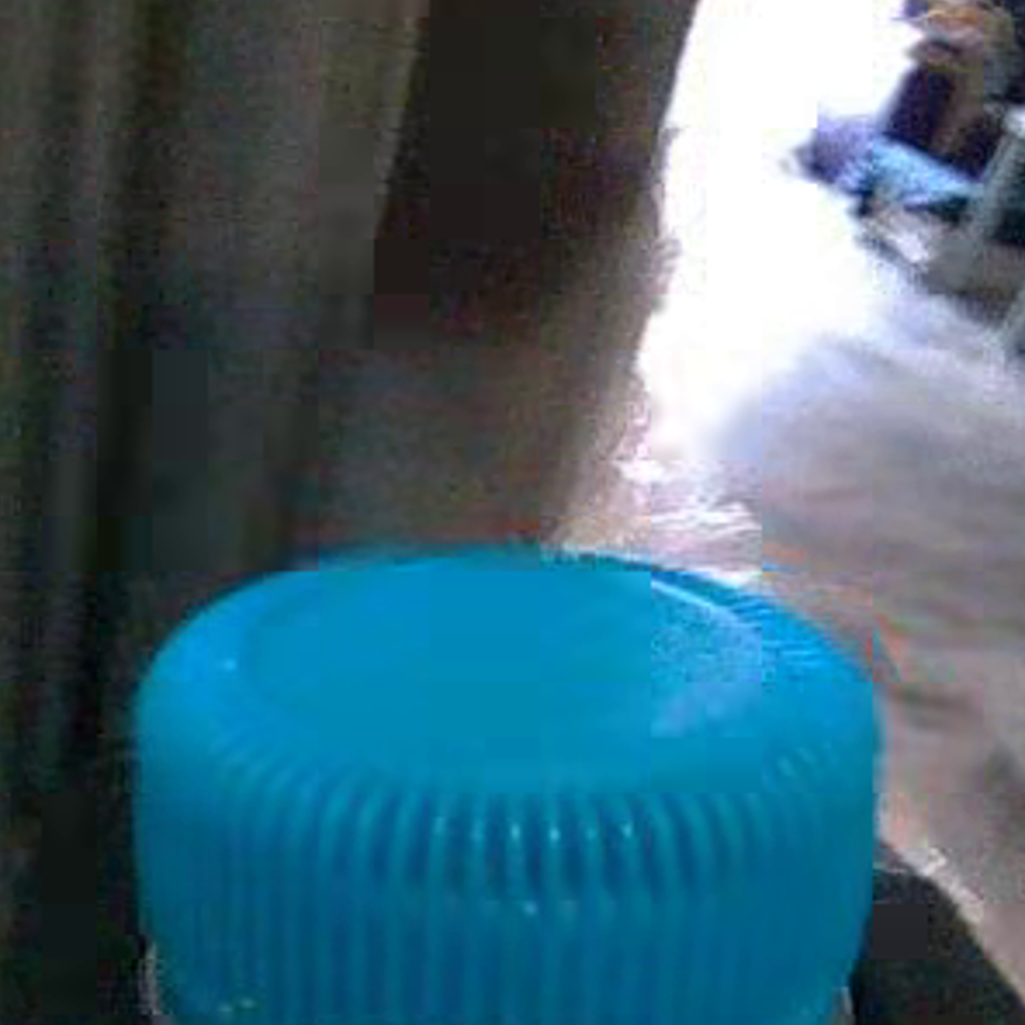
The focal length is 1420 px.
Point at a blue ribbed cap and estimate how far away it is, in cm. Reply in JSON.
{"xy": [507, 825], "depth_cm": 5.4}
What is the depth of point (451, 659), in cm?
6.5
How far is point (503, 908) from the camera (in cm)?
5.4
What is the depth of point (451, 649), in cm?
6.6
